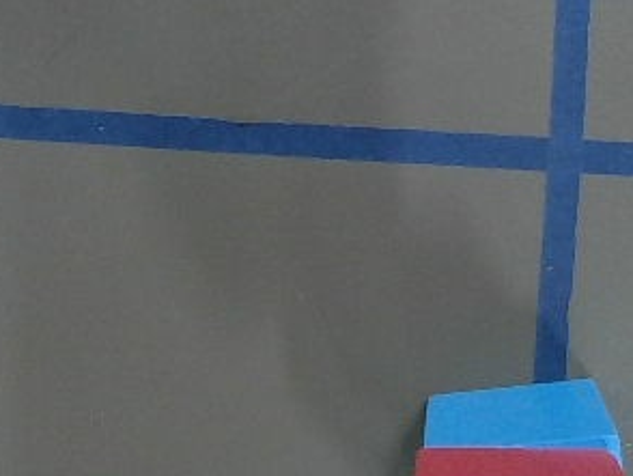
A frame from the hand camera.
> farther from camera: the blue block at (524, 414) or the spot at (87, 386)?
spot at (87, 386)
> In this photo, does the spot at (82, 175) lie less than 100 mm from the point the shot was taken from?
no
> How far is the spot at (597, 412) from me, looking through this camera (millimetres)? Digits only.
267
> How far does the spot at (483, 397) lie from the point of view of this shot (millimetres)? Digits only.
293
> At what distance from the camera does the spot at (240, 7) appear (millimetres)? Digits only.
293
> How much is the distance from the spot at (483, 397) to the blue block at (524, 414) (millimetres)? Digits only.
20
